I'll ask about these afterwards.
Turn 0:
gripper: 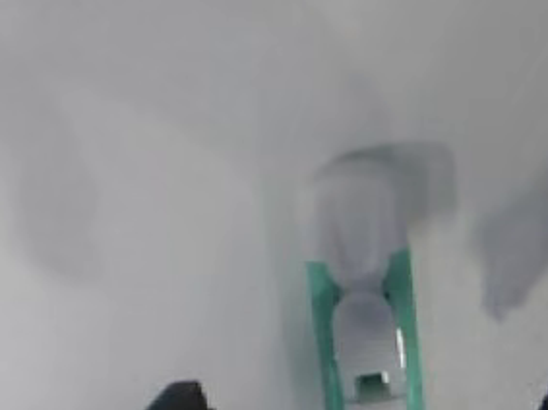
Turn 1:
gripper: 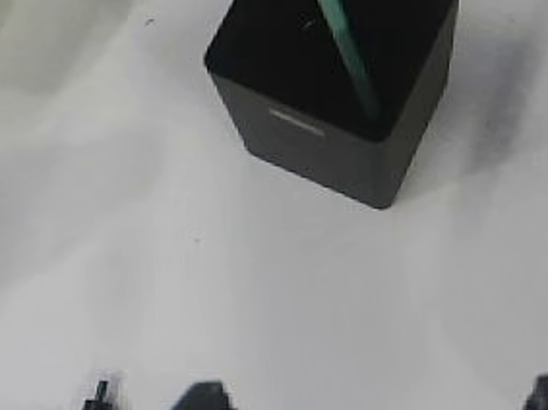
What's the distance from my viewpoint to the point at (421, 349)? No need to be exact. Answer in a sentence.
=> The photo places the point at (421, 349) at a depth of 41 cm.
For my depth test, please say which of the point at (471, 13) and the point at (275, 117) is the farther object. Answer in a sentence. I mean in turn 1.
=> Of the point at (471, 13) and the point at (275, 117), the one sitting further away is the point at (471, 13).
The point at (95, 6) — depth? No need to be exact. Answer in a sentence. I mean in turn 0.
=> The camera's distance to the point at (95, 6) comes out to 14 cm.
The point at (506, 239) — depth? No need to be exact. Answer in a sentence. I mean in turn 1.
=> The point at (506, 239) sits 42 cm from the camera.
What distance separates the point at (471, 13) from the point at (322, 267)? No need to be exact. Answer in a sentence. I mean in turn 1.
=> In the real scene, the point at (471, 13) and the point at (322, 267) are separated by 14 cm, point to point.
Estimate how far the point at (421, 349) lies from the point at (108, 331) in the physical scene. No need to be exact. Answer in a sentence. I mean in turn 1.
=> The point at (421, 349) lies at a distance from the point at (108, 331) of about 14 cm.
